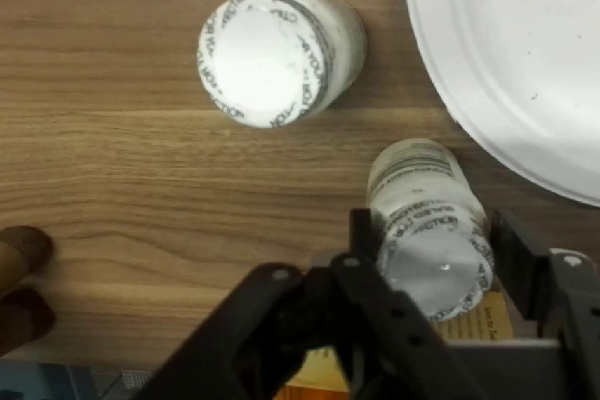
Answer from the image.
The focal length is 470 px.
Can I get the width of the white bottle near (437, 259)? Round it.
Answer: 4 cm
Which is closer: the white plate, the white bottle near (437, 259)?
Answer: the white bottle
